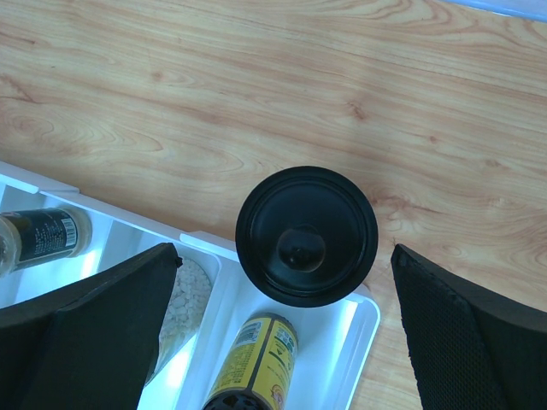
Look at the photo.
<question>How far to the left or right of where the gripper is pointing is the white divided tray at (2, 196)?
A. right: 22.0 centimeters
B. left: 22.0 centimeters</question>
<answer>B</answer>
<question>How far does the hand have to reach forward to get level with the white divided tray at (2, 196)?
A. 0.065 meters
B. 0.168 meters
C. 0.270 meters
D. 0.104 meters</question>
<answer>D</answer>
